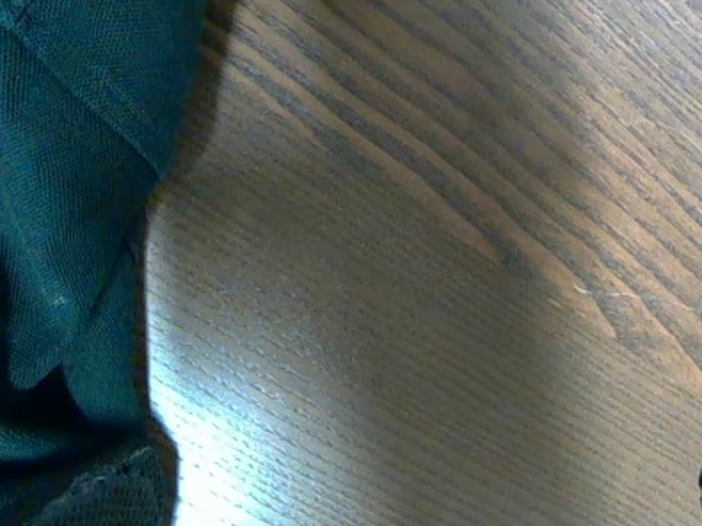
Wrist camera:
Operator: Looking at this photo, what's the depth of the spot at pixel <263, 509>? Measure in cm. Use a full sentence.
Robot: The spot at pixel <263, 509> has a depth from the camera of 19.3 cm.
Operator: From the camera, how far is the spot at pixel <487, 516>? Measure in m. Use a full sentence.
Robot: In camera coordinates, the spot at pixel <487, 516> has a depth of 0.208 m.
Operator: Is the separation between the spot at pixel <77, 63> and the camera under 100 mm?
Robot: No
